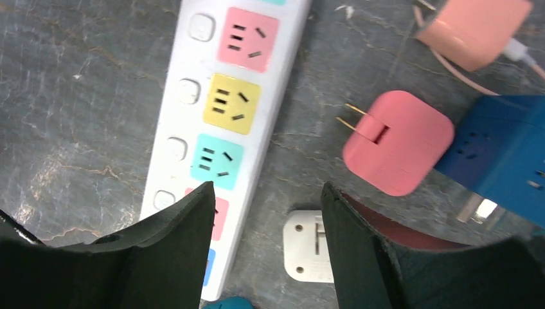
(1) How wide does the hand have to open to take the plug @ 398,143? Tell me briefly.
Solution: Probably around 5.9 cm.
(2) In this picture, how far from the camera is the plug @ 398,143? Answer in a sentence.
Solution: It's about 18.9 cm away.
